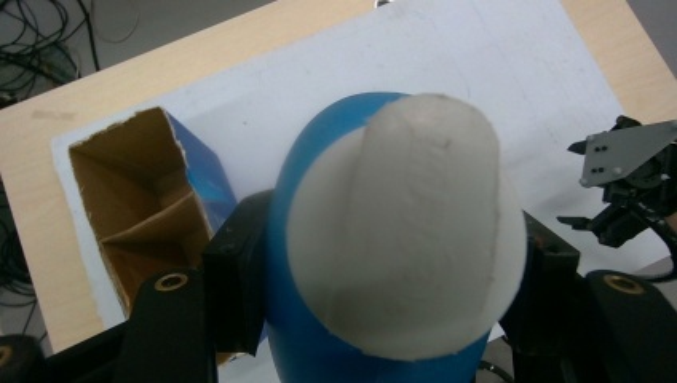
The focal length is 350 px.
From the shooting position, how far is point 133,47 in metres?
1.264

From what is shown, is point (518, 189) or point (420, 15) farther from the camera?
point (420, 15)

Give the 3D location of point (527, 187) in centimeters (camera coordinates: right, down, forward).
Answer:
(26.8, -0.7, 49.0)

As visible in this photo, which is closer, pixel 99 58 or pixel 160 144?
pixel 160 144

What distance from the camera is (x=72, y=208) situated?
493 millimetres

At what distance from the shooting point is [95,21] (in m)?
1.277

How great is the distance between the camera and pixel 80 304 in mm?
483

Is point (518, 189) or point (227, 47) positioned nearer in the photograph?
point (518, 189)

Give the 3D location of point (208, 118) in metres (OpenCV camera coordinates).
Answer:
(-0.191, -0.107, 0.506)

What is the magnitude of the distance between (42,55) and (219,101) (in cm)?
123.2

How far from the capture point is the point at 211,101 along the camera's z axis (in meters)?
0.510

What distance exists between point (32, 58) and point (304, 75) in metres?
1.335

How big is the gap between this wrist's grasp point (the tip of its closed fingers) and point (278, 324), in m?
0.048

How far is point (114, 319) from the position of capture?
0.467 metres

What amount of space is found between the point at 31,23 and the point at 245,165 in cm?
139.9

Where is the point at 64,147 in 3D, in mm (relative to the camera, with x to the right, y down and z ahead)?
(-408, -66, 511)

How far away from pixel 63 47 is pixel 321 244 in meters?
1.658

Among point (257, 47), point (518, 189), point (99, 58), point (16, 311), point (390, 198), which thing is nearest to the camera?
point (390, 198)

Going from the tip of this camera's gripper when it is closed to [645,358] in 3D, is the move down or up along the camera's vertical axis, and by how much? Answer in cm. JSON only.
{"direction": "down", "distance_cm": 1.7}

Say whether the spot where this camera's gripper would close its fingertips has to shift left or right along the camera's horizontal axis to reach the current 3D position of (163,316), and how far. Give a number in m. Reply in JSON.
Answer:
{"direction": "left", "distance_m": 0.039}

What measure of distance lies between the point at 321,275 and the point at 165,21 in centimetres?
151.6

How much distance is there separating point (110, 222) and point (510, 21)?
0.603 meters

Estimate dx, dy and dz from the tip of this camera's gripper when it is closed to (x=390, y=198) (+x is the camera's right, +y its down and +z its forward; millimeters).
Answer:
(-1, -6, -57)

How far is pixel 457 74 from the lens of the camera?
51.7 centimetres

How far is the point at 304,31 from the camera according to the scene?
533 mm

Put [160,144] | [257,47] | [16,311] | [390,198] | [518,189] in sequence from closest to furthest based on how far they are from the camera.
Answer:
[390,198]
[160,144]
[518,189]
[257,47]
[16,311]

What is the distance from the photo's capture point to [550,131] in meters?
0.502
